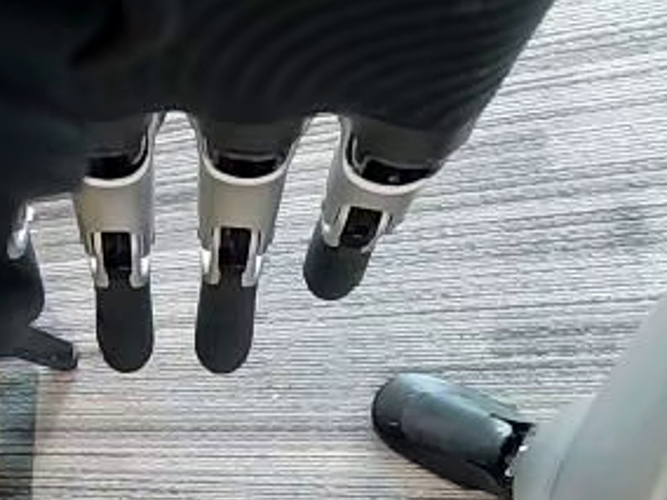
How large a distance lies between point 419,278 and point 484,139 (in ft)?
0.384

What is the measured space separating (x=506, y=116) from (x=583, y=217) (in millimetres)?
99

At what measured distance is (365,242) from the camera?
16.4 cm

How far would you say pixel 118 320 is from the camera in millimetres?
153

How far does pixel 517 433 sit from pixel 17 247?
50.6 cm

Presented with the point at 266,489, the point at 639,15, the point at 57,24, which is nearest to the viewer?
the point at 57,24

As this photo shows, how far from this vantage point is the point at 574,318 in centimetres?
57.0

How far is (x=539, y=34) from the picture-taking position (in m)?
0.635

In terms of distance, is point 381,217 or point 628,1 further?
point 628,1

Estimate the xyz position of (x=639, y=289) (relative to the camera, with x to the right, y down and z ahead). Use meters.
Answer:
(0.212, 0.033, 0.568)

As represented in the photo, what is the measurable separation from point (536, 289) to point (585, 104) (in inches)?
5.63

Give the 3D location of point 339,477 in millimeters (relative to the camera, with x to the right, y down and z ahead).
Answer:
(7, 180, 561)

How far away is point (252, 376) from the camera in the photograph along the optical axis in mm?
598

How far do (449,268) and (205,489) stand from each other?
0.267 metres

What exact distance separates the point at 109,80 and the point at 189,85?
0.035 feet

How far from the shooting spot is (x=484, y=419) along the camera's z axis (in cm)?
52.7

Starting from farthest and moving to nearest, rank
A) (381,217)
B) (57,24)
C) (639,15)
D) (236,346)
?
(639,15), (236,346), (381,217), (57,24)

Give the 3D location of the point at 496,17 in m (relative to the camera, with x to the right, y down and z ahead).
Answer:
(0.014, -0.020, 0.073)

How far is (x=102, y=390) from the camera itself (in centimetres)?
61.8

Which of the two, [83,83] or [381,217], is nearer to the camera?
[83,83]

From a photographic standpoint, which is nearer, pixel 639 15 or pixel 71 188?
pixel 71 188

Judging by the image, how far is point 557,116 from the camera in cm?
61.6

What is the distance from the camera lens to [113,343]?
161mm
